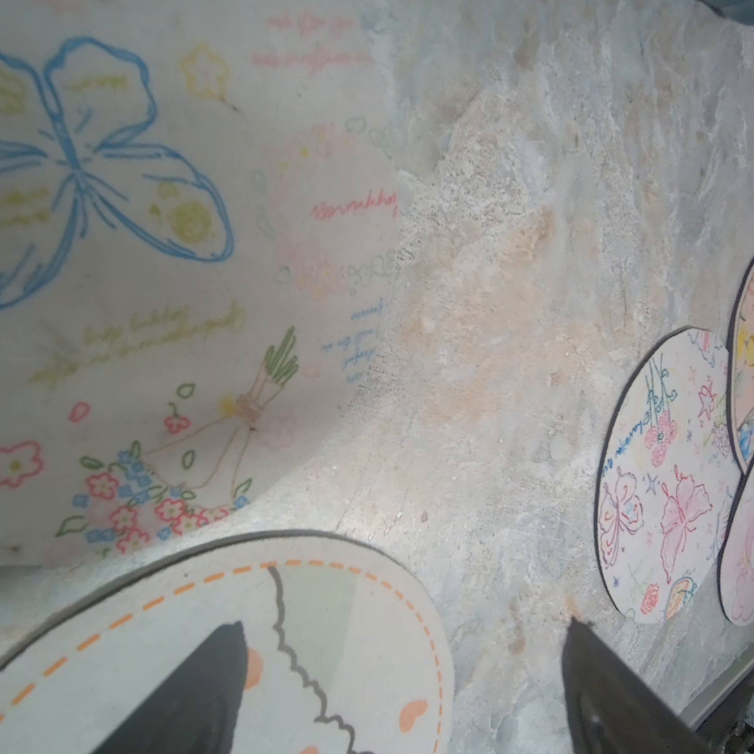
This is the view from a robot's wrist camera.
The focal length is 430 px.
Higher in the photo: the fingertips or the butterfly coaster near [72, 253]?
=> the butterfly coaster near [72, 253]
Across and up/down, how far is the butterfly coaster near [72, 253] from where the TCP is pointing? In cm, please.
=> left 7.8, up 6.8
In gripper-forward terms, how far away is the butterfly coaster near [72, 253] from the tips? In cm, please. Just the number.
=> 3.9
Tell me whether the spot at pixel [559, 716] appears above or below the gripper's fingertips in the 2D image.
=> below
